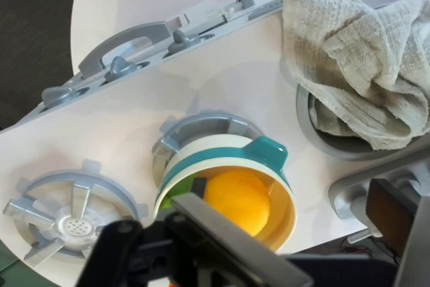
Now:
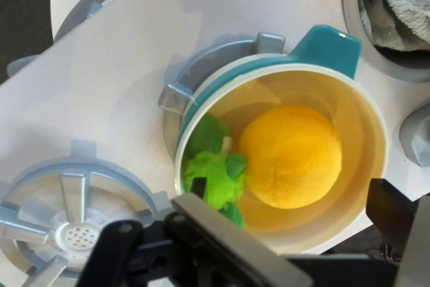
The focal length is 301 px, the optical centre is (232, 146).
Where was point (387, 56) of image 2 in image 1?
[325, 140]
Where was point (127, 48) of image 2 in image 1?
[137, 106]
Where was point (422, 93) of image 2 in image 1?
[348, 168]
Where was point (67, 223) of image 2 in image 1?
[69, 216]
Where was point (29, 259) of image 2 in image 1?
[35, 236]
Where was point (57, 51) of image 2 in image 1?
[86, 100]
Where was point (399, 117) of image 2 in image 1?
[330, 181]
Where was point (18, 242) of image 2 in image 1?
[30, 224]
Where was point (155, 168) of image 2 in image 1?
[142, 187]
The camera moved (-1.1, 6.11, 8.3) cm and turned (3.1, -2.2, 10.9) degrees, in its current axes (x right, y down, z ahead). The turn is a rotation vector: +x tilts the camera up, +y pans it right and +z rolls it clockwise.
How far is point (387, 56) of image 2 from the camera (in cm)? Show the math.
Match in image 1: (325, 140)
Lens distortion: small
Without the rotation = (325, 140) rotated by (-3.1, 2.2, -10.9) degrees = (336, 137)
Parallax in y = 137 - 56 = 81 px
Pixels from centre = 137 - 146 = -9 px
Depth = (focal length * move down - pixels from centre * move ahead) / parallax = (301 * 6.11 - (-9) * 8.3) / 81 = (1839.11 - (-74.7)) / 81 = 1913.81 / 81 = 23.6 cm
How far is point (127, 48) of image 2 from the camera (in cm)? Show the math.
Match in image 1: (137, 106)
Lens distortion: small
Without the rotation = (137, 106) rotated by (-3.1, 2.2, -10.9) degrees = (146, 140)
Parallax in y = 140 - 48 = 92 px
Pixels from centre = 140 - 146 = -6 px
Depth = (focal length * move down - pixels from centre * move ahead) / parallax = (301 * 6.11 - (-6) * 8.3) / 92 = (1839.11 - (-49.8)) / 92 = 1888.91 / 92 = 20.5 cm
